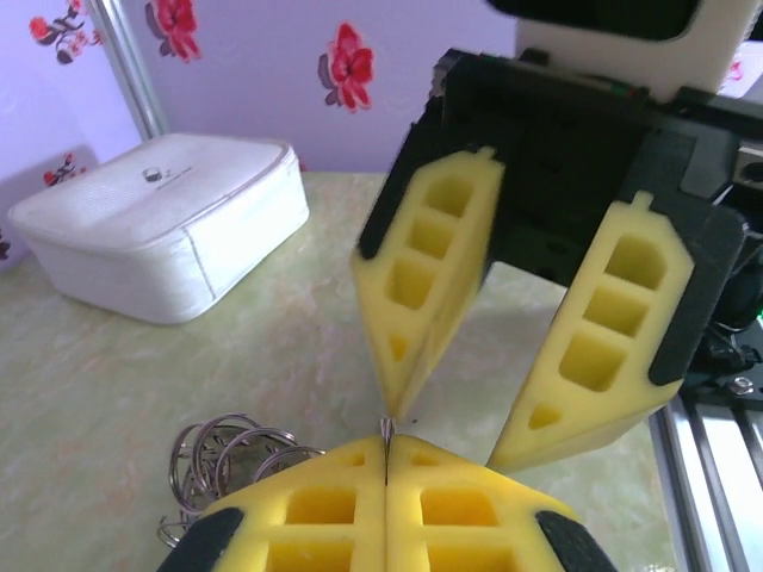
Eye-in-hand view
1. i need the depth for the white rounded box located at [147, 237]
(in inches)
It's roughly 16.3 in from the lens.
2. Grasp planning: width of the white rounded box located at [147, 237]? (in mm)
My estimate is 296 mm.
